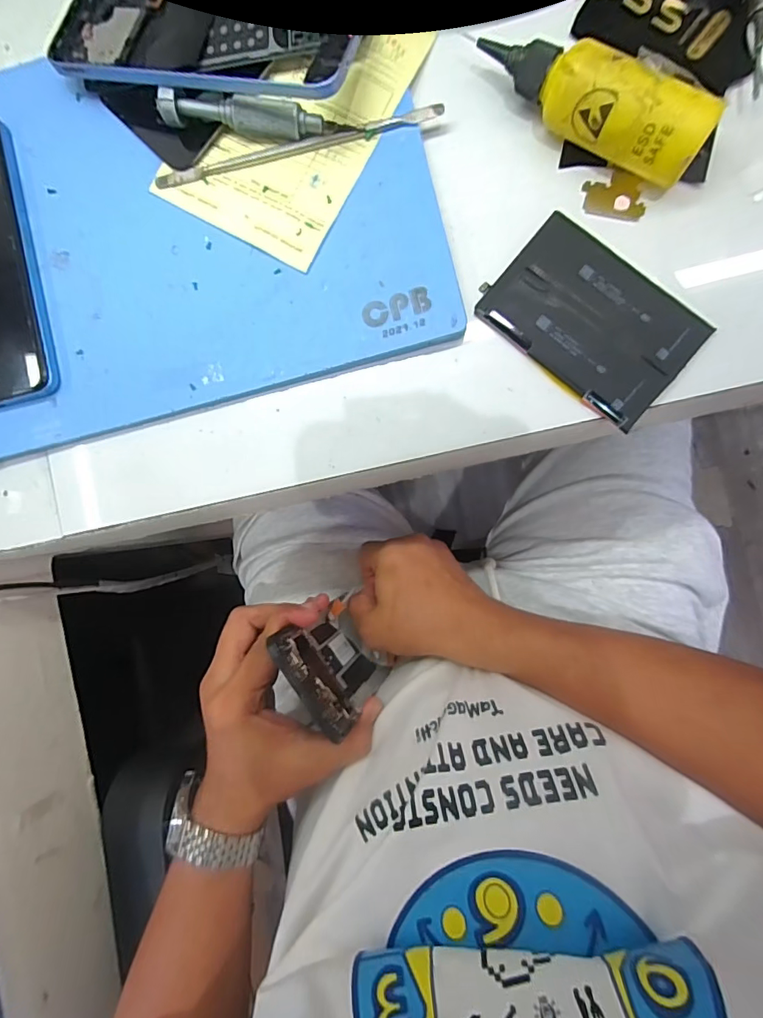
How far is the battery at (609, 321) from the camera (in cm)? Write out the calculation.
Edge pixels: (515, 257), (672, 383)
Actual size ≈ 10.7 cm
Apparent size = √((672 - 515)² + (383 - 257)²) = 201 px
Focal length ≈ 470 px
Depth = focal length × actual size / apparent size = 470 × 10.7 / 201 = 25.0 cm
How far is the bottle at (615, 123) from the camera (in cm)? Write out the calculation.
Edge pixels: (475, 41), (701, 148)
Actual size ≈ 12.5 cm
Apparent size = √((701 - 475)² + (148 - 41)²) = 250 px
Depth = focal length × actual size / apparent size = 470 × 12.5 / 250 = 23.5 cm
